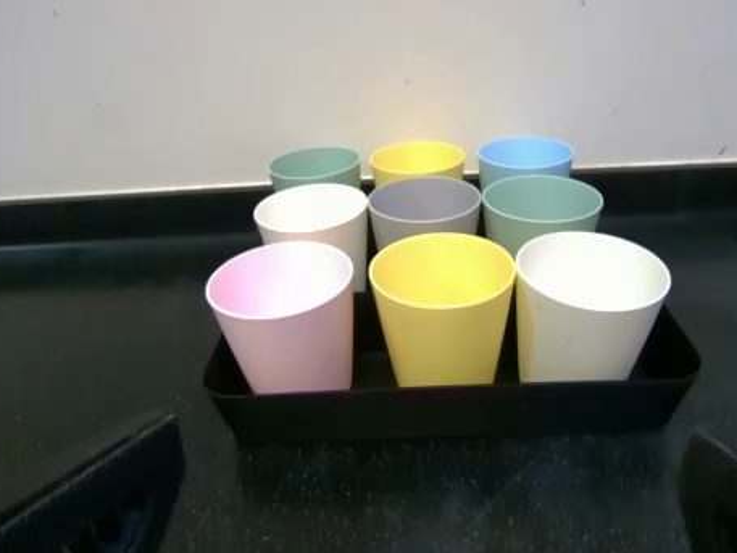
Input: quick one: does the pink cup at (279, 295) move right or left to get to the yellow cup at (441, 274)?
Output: right
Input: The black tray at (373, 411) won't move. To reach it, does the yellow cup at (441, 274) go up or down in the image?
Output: down
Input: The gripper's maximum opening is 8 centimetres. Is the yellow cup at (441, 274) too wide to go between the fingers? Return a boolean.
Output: false
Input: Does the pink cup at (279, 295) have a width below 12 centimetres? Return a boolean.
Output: true
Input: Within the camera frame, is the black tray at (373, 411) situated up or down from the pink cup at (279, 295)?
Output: down
